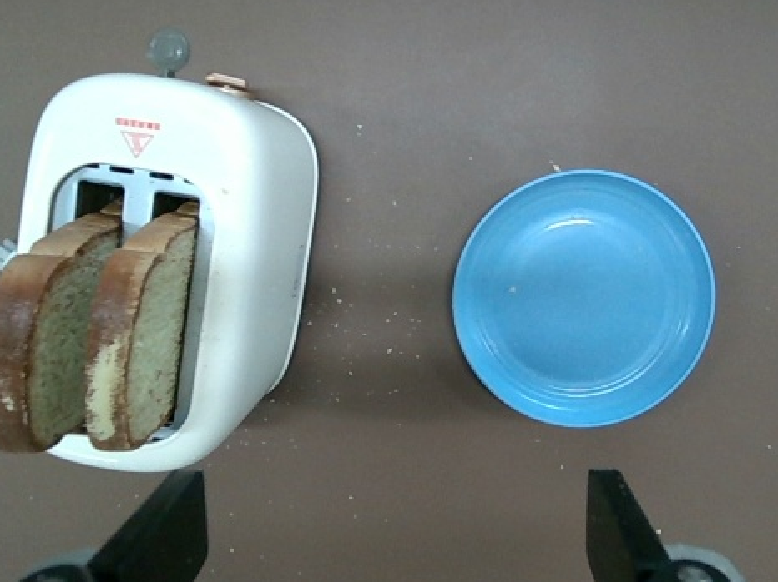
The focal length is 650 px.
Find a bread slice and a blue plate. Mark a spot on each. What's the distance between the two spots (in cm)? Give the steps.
Bread slice: pixel (142, 291), depth ~ 28.1 cm
Blue plate: pixel (585, 289), depth ~ 50.4 cm
Difference across the image ~ 24.3 cm
Depth difference = 50.4 - 28.1 = 22.3 cm
Distance = sqrt(difference across the image**2 + depth difference**2) = sqrt(24.3**2 + 22.3**2) = 33.0 cm
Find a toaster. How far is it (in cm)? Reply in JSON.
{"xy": [157, 144], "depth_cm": 33.9}
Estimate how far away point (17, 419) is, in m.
0.282
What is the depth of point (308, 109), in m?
0.497
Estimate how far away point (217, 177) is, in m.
0.342
